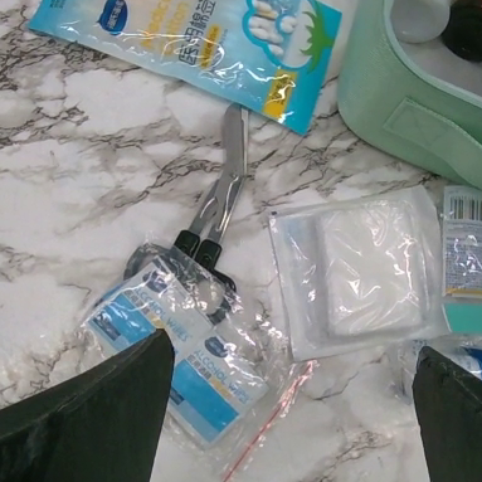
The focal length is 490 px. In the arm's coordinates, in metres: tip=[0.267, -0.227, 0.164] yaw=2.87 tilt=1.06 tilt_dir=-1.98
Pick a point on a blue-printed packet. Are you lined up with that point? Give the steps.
Blue-printed packet: pixel (253, 45)
Where the gripper would land if lowered vertically: (239, 368)
Offset right in the image ~ 0.003 m
Offset up in the image ~ 0.199 m
Image right, in the arm's axes = (cos(yaw), sin(yaw)) = (cos(2.87), sin(2.87)) = (-0.963, 0.268)
Image up, in the arm's axes = (-sin(yaw), cos(yaw)) = (-0.268, -0.963)
Move = offset right * image right + offset up * image up = 0.003 * (-0.963, 0.268) + 0.199 * (-0.268, -0.963) = (-0.056, -0.191) m
New position = tip + move = (0.267, -0.227) + (-0.056, -0.191) = (0.211, -0.418) m
Length of the move = sqrt((-0.056)**2 + (-0.191)**2) = 0.199 m
Lined up (within 0.02 m)? 0.199 >= 0.02, so no
